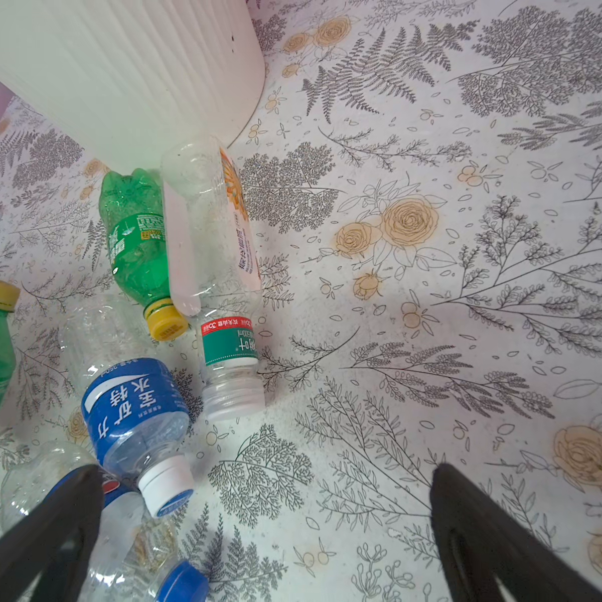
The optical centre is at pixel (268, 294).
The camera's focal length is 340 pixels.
<question>Write the position of the blue label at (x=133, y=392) relative to the camera as x, y, z, in cm, using the axes x right, y down, z forward.</question>
<answer>-8.7, 6.1, 22.2</answer>
